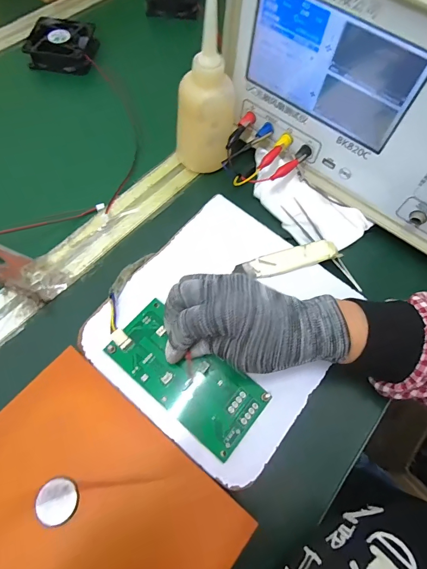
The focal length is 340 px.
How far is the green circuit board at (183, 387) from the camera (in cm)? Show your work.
Edges: (116, 330), (240, 441)
Real size ≈ 14.1 cm
Size in the image = √((240 - 116)² + (441 - 330)²) = 166 px
Distance from the camera = focal length · real size / size in the image = 340 · 14.1 / 166 = 28.9 cm
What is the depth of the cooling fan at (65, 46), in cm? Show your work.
Edges: (21, 47), (99, 47)
Real size ≈ 10.7 cm
Size in the image = 99 - 21 = 78 px
Distance from the camera = focal length · real size / size in the image = 340 · 10.7 / 78 = 46.6 cm
